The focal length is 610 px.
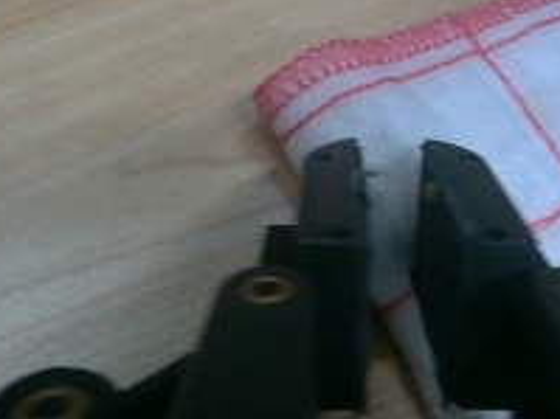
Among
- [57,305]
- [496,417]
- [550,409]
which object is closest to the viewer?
[550,409]

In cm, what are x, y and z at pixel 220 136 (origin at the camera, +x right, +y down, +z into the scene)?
(-1.1, -1.4, 11.9)

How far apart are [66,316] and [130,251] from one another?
0.01 meters

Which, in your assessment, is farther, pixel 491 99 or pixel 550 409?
pixel 491 99

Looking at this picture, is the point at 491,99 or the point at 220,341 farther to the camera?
the point at 491,99

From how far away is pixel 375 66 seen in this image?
4.20 inches

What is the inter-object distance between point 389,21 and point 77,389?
0.335 feet

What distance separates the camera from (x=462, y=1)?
0.14 meters

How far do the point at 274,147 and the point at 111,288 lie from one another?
0.123ft

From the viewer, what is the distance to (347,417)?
0.328 feet

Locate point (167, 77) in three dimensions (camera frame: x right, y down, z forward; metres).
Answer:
(-0.022, -0.027, 0.123)

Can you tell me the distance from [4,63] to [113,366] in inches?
2.49

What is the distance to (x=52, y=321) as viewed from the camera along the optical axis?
4.06 inches

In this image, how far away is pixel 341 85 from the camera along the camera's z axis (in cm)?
10.1

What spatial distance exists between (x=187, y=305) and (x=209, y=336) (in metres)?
0.04

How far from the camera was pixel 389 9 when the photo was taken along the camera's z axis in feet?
0.44

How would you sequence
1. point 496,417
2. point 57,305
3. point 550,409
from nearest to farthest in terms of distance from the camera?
point 550,409 → point 496,417 → point 57,305

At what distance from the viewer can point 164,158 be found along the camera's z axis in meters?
0.12

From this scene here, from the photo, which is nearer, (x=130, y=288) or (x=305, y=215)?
(x=305, y=215)

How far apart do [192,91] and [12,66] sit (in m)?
0.04

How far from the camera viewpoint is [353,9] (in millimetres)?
134

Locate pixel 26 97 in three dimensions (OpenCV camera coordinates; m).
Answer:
(-0.048, -0.021, 0.119)

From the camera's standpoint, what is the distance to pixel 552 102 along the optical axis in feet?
0.35
